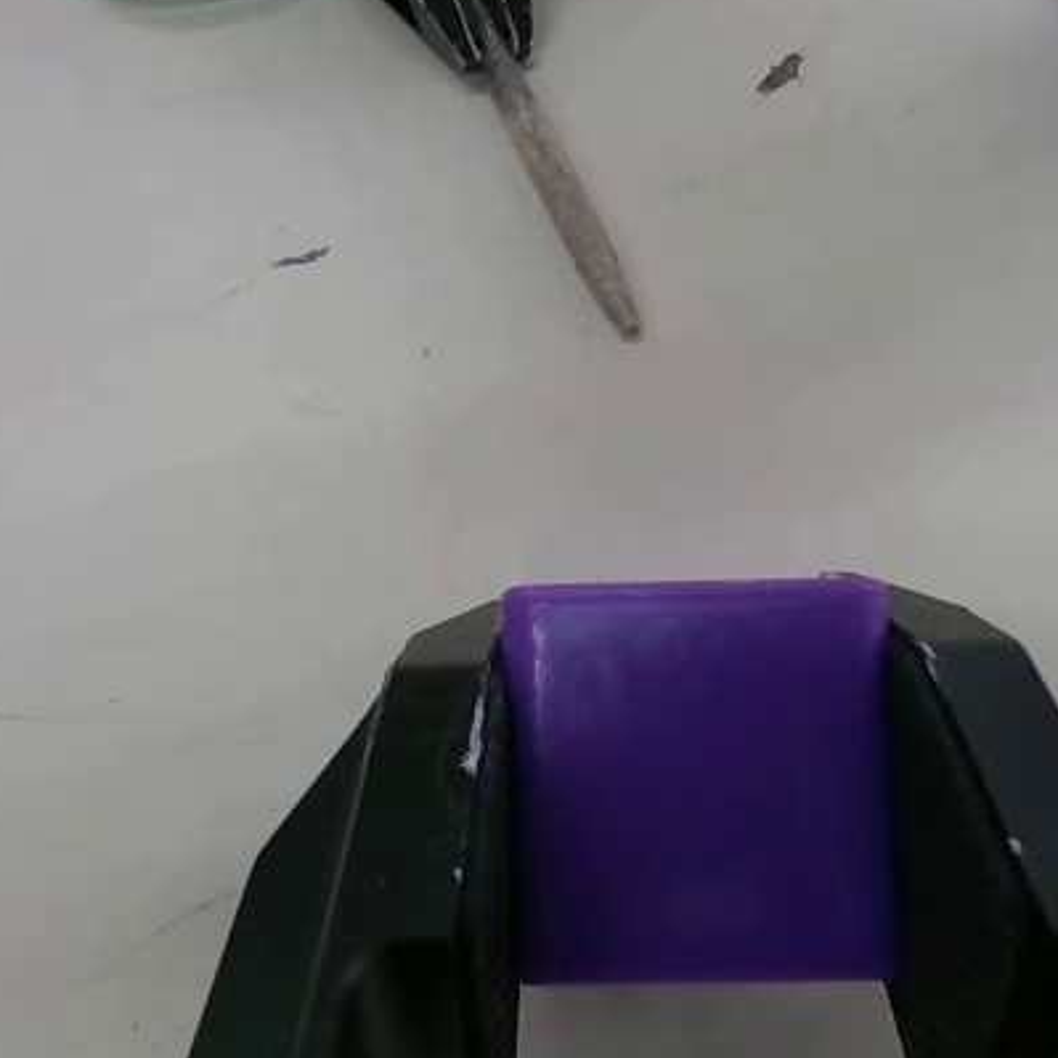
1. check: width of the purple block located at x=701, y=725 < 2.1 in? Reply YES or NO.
YES
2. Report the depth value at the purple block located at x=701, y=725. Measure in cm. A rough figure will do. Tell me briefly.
Looking through the camera, the purple block located at x=701, y=725 is about 8 cm away.
